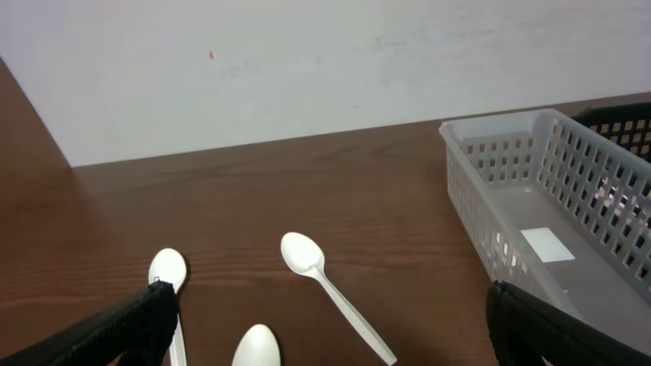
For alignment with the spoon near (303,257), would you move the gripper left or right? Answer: The answer is left.
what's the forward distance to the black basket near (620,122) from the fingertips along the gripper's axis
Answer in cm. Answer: The black basket near (620,122): 27 cm.
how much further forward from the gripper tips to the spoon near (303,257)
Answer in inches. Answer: Still 8 in.
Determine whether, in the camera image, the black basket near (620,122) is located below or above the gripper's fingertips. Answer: The black basket near (620,122) appears above the gripper's fingertips in the camera image.
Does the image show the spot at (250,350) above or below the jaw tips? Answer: In the image, the spot at (250,350) is below the jaw tips.
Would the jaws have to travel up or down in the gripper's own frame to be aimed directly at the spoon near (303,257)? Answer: The gripper should go down.
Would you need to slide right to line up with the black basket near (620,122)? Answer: yes
